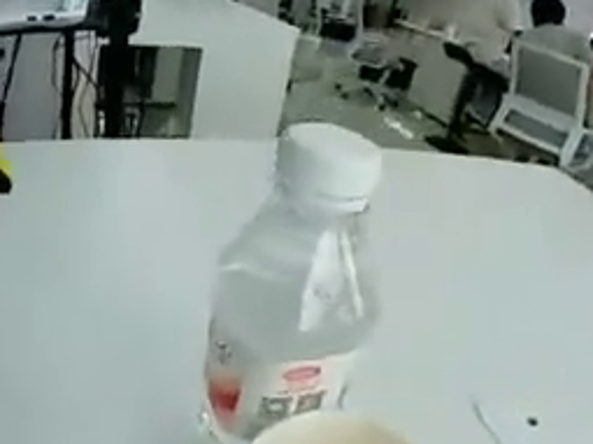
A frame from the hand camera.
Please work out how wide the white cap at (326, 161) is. Around 3.3 cm.
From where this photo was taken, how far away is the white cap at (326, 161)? Around 14.9 cm.
